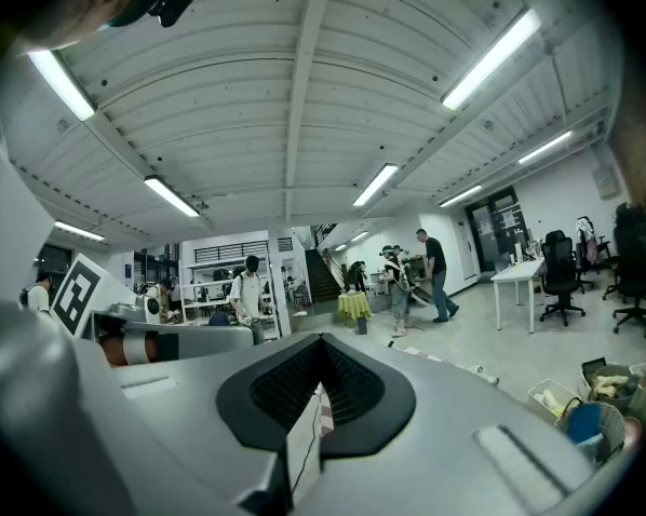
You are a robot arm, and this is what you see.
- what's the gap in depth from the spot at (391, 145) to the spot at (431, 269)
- About 0.48m
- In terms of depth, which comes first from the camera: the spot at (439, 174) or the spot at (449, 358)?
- The spot at (449, 358)
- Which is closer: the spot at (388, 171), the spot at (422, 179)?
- The spot at (388, 171)
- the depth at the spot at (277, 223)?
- About 3.99m
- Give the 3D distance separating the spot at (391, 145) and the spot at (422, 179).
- About 1.58m
